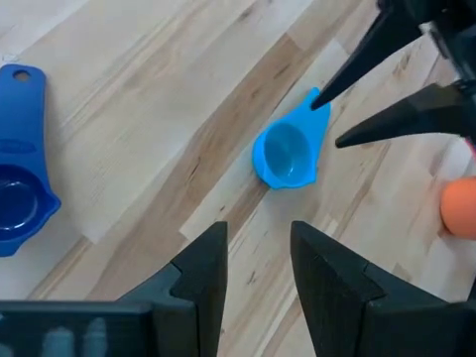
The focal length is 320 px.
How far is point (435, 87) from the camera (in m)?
0.203
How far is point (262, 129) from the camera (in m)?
0.316
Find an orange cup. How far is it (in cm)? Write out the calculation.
Position in the image: (460, 206)
Endpoints: (455, 180), (472, 239)
Span in pixels = sqrt((472 - 455)**2 + (239 - 180)**2) = 61 px
Real span ~ 7.3 cm
Depth = focal length * real span / span in pixels = 320 * 7.3 / 61 = 38.3 cm
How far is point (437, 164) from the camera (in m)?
0.420
